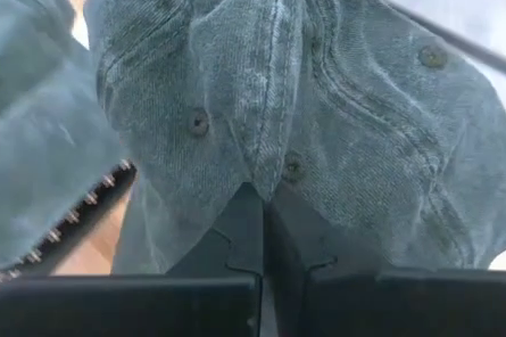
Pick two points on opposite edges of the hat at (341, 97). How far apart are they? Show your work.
True span ≈ 12.3 cm
Edges: (99, 102), (496, 95)
Apparent span = √((496 - 99)² + (102 - 95)²) = 397 px
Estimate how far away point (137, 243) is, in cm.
11.8
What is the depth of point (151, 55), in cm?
10.9
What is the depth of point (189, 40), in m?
0.110
